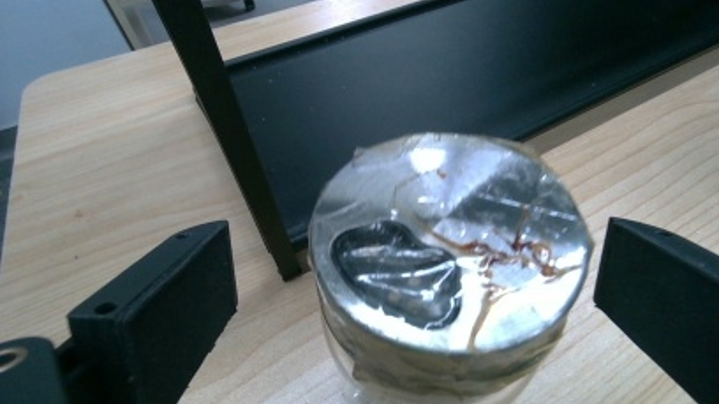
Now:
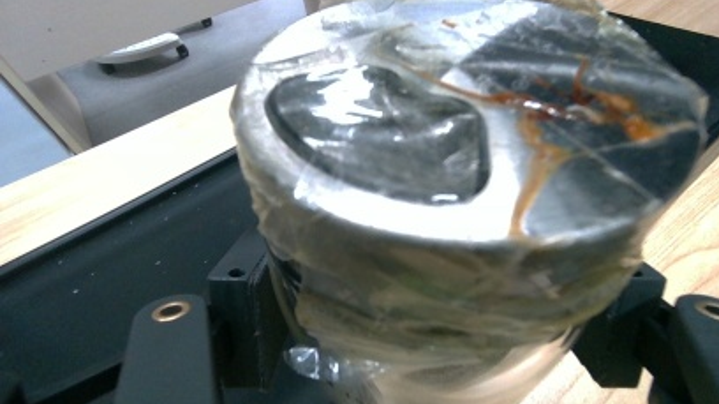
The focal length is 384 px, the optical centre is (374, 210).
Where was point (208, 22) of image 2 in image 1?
out of view
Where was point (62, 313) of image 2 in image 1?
[264, 90]
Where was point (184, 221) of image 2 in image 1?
[336, 54]
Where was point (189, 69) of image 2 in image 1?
[254, 18]
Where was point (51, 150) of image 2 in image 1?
[133, 74]
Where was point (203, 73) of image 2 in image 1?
hidden
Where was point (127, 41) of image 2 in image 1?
out of view
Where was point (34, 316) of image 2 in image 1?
[245, 90]
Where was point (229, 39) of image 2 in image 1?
out of view
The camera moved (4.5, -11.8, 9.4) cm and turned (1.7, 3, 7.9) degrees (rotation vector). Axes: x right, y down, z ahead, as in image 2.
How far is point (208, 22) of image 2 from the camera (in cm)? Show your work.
Match in image 1: out of view, so can't triangulate
Depth ≈ 192.9 cm
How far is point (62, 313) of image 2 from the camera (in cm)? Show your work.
Match in image 1: (264, 90)
Lens distortion: small
Without the rotation = (264, 90) rotated by (-1.7, -3, -7.9) degrees = (228, 118)
Parallax in y = 118 - 313 = -195 px
Pixels from centre = 118 - 210 = -92 px
Depth = (focal length × move down - pixels from centre × move ahead) / parallax = (384 × (-11.8) - (-92) × 9.4) / (-195) = (-4531.2 - (-864.8)) / (-195) = -3666.4 / (-195) = 18.8 cm
